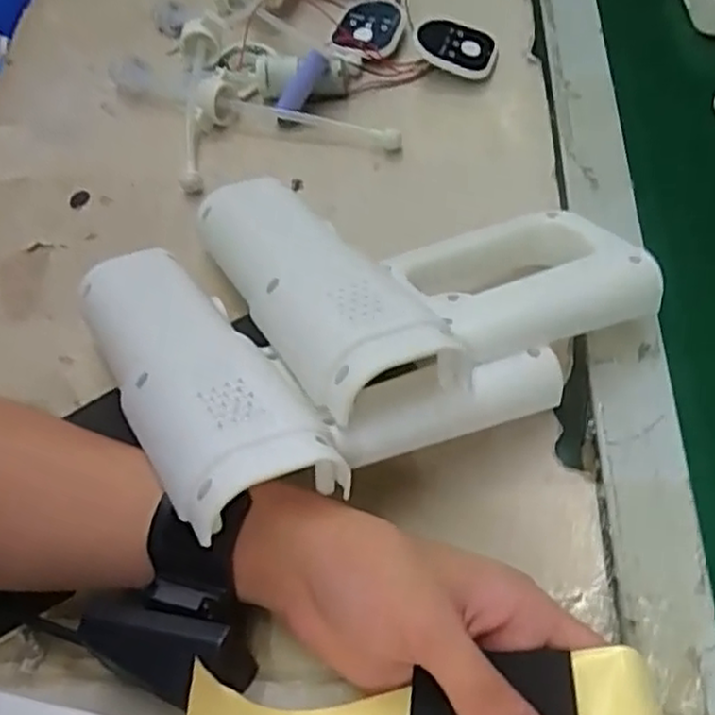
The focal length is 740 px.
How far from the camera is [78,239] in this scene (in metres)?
0.487

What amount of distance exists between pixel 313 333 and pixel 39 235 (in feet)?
0.820

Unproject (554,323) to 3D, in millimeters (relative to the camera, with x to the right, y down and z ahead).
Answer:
(95, -16, 349)

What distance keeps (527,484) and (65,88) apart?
1.463 feet

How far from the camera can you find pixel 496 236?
41.0 centimetres

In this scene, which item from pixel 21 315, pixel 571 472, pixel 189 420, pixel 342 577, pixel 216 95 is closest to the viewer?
pixel 342 577

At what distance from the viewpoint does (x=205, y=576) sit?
12.06 inches

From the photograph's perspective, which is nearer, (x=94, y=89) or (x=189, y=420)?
(x=189, y=420)

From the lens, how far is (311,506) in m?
0.298

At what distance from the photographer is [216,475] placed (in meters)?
0.282

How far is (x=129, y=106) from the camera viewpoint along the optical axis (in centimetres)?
55.0

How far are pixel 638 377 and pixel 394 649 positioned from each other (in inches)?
8.09

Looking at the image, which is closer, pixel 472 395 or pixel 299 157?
pixel 472 395

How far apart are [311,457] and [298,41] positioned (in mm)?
377

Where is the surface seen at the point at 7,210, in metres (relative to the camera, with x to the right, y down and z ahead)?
(-0.223, -0.093, 0.508)

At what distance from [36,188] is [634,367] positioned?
15.54 inches

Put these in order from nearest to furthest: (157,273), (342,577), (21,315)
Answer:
(342,577)
(157,273)
(21,315)

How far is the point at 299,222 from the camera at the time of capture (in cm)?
41.7

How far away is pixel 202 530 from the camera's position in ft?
0.929

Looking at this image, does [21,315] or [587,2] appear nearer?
[21,315]

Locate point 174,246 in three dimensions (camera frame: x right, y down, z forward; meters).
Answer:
(-0.108, -0.065, 0.459)

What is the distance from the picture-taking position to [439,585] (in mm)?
269

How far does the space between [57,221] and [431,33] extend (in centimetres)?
28.4
